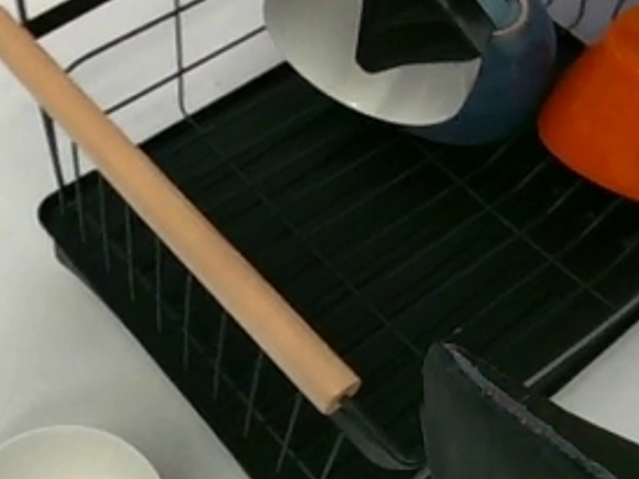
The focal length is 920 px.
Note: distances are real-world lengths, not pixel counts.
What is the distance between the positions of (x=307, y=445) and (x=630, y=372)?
0.233 meters

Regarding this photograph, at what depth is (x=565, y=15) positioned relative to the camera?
0.739 metres

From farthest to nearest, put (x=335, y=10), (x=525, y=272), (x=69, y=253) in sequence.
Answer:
(x=525, y=272), (x=69, y=253), (x=335, y=10)

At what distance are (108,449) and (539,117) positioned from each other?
0.368 meters

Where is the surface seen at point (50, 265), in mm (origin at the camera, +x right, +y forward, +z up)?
(-184, 609, -17)

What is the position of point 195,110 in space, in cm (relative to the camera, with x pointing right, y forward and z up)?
(-9.2, 67.2, 9.5)

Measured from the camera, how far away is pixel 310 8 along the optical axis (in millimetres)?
487

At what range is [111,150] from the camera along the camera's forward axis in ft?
1.253

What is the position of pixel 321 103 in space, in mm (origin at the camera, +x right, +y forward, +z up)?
(0, 677, 99)

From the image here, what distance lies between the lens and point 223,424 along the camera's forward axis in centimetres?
52.5

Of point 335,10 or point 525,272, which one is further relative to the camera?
point 525,272

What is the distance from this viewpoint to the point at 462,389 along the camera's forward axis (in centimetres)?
13.0

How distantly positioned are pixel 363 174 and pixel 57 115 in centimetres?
28.9

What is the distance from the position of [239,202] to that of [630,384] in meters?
0.281

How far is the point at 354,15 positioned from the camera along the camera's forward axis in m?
0.479

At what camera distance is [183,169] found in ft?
2.065

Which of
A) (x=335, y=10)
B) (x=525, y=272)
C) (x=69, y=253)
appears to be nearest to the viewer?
(x=335, y=10)

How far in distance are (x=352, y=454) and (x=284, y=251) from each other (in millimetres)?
143

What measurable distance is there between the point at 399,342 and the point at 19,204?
0.281 metres

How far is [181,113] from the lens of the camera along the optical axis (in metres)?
0.662

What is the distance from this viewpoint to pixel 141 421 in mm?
558

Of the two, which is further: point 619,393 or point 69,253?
point 619,393

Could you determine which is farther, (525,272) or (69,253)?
(525,272)
